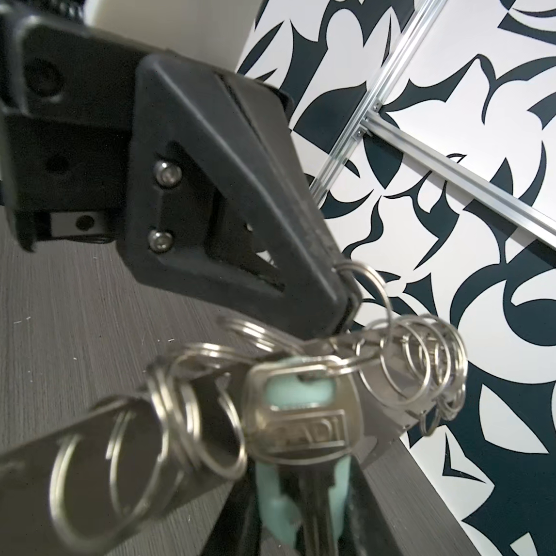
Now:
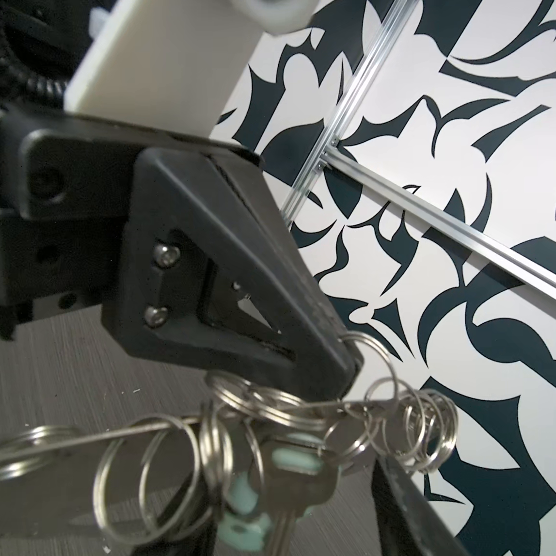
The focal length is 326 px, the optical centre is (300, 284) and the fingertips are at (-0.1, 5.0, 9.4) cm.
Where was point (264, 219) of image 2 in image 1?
[270, 142]
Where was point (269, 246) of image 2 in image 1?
[268, 165]
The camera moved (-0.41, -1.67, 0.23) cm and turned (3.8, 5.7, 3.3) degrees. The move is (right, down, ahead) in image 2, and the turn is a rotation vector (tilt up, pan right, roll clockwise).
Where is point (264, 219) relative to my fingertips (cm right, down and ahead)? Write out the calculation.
In image 1: (270, 142)
Lens distortion: small, but non-square pixels can throw off triangulation
Depth by eye: about 10.5 cm
Right of the camera = (x - centre x) * depth / focal length = (264 - 300) * 10.5 / 326 = -1.2 cm
Down from the camera = (y - centre y) * depth / focal length = (219 - 284) * 10.5 / 326 = -2.1 cm
Offset = (right, down, depth) - fingertips = (-1.2, -2.1, 10.5) - (-0.1, 5.0, 9.4) = (-1.1, -7.1, 1.1) cm
Between the fingers? no
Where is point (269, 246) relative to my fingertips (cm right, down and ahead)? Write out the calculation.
In image 1: (268, 165)
Lens distortion: small, but non-square pixels can throw off triangulation
Depth by eye: about 9.7 cm
Right of the camera = (x - centre x) * depth / focal length = (269 - 300) * 9.7 / 326 = -0.9 cm
Down from the camera = (y - centre y) * depth / focal length = (246 - 284) * 9.7 / 326 = -1.1 cm
Offset = (right, down, depth) - fingertips = (-0.9, -1.1, 9.7) - (-0.1, 5.0, 9.4) = (-0.8, -6.1, 0.3) cm
Between the fingers? no
